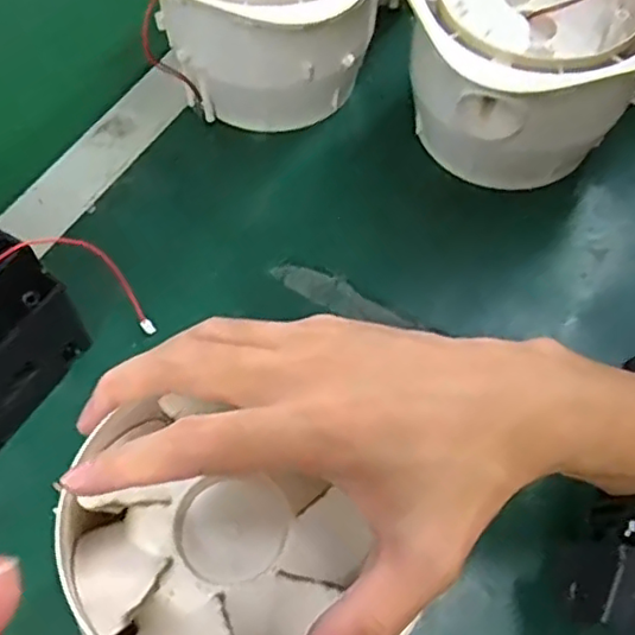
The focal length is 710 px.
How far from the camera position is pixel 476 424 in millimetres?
224

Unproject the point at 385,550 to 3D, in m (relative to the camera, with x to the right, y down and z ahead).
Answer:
(0.020, 0.070, 0.210)

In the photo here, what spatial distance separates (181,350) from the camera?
0.785 ft

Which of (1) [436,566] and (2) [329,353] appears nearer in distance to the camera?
(1) [436,566]

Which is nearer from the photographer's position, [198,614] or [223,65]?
[198,614]

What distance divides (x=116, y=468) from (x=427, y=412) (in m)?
0.10

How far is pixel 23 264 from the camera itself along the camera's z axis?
0.32 m

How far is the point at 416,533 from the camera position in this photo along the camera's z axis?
211 millimetres

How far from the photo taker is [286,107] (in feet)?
1.42

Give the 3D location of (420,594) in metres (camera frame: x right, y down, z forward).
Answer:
(0.030, 0.081, 0.207)

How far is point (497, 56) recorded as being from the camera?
353 mm

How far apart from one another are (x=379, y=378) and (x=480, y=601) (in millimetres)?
140

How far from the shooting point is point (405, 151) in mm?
442

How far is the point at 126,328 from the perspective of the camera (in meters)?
0.37

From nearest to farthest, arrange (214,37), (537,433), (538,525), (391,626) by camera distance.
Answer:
(391,626) → (537,433) → (538,525) → (214,37)

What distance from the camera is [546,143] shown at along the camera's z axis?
14.84 inches

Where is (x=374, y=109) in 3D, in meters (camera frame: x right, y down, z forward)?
(0.036, -0.132, 0.451)

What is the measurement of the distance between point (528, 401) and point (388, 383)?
0.05 m

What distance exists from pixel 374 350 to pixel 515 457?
0.06m

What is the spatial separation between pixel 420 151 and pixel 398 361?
23.9cm

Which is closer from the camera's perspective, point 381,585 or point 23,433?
point 381,585

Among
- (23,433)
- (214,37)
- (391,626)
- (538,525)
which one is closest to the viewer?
(391,626)
